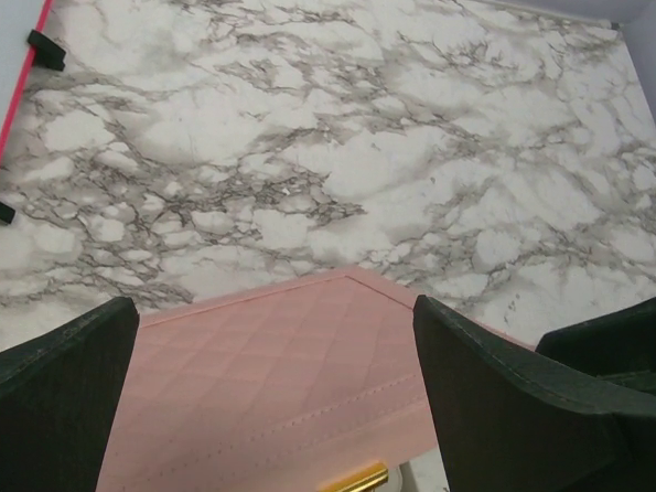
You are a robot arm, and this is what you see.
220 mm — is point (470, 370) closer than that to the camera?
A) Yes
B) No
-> A) Yes
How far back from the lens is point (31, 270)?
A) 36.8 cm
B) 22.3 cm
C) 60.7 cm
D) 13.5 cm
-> A) 36.8 cm
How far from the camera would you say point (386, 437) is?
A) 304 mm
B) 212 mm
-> B) 212 mm
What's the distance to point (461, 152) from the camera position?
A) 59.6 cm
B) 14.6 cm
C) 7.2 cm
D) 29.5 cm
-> A) 59.6 cm
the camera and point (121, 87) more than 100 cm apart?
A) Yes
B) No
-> B) No
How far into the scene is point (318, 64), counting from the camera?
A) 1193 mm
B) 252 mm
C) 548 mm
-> C) 548 mm
